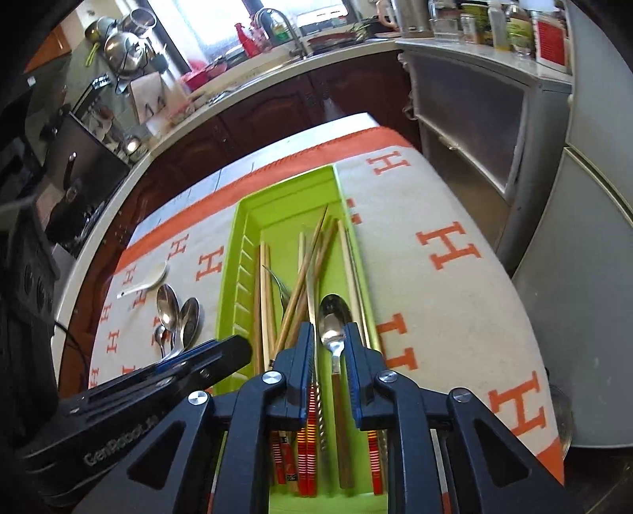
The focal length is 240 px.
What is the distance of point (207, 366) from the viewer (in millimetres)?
101

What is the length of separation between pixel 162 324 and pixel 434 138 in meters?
0.971

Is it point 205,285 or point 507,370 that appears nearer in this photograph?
point 507,370

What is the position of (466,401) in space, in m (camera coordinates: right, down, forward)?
(0.046, 0.043, 0.062)

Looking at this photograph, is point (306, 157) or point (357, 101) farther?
point (357, 101)

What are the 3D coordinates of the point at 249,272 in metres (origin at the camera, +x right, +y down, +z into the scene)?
(-0.078, 0.001, 0.237)

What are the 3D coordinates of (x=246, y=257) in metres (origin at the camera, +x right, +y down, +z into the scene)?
(-0.083, -0.014, 0.239)

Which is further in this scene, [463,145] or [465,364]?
[463,145]

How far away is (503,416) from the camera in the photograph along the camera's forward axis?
0.110 metres

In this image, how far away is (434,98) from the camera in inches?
23.26

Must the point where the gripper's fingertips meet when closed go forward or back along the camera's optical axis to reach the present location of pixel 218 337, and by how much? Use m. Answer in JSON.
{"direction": "forward", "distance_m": 0.037}

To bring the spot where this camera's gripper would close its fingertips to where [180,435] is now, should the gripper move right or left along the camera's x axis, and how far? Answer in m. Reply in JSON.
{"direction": "left", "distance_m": 0.048}

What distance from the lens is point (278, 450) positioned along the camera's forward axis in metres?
0.142

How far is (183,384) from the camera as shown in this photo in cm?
7.9

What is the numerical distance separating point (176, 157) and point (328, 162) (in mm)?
871

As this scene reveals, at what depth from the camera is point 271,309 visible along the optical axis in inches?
8.48

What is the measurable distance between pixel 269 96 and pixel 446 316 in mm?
929

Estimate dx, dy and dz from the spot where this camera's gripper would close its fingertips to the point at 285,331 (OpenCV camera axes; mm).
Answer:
(-34, 11, 57)

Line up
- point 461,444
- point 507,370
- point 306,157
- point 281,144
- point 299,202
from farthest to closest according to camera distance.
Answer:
point 281,144
point 306,157
point 299,202
point 507,370
point 461,444

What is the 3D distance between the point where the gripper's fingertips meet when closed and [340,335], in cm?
4.6

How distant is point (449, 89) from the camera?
1.607ft

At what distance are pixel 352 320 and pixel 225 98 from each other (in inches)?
36.70

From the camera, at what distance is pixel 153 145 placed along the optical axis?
0.843 meters

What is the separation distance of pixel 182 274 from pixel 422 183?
1.120 ft

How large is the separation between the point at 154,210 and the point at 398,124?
106.8cm

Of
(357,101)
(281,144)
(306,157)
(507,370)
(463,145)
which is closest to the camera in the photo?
(507,370)

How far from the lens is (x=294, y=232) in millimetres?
267
